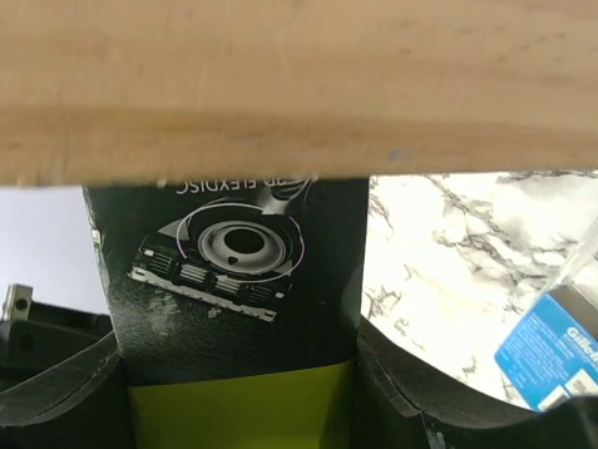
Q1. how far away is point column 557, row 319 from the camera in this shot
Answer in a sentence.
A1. That's 30.4 centimeters.

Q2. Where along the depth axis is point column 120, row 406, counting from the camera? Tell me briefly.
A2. Approximately 9.7 centimeters.

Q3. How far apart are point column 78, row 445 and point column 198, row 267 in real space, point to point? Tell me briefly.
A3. 3.7 centimeters

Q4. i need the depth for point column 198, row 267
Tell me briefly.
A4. Estimated at 9.5 centimeters.

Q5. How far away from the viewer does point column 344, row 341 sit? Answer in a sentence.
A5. It's about 10.8 centimeters away.

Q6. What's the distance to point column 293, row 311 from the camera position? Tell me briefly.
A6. 10.2 centimeters or so.

